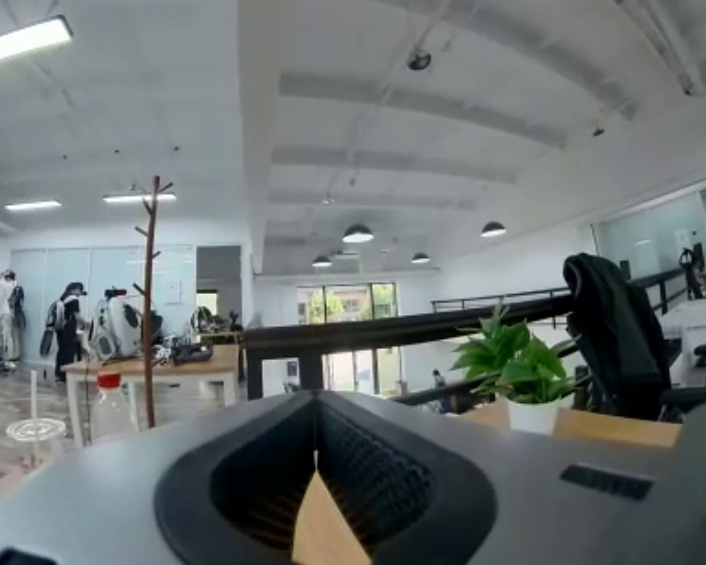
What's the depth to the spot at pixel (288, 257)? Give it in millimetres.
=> ~6306 millimetres
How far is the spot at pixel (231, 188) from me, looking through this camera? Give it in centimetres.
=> ~480.4 centimetres
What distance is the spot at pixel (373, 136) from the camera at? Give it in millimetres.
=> ~3949 millimetres
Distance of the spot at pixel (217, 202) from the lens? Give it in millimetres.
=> ~4696 millimetres
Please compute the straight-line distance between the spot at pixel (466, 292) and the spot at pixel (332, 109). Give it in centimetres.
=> ~543.0 centimetres
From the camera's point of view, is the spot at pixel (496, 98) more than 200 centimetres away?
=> yes
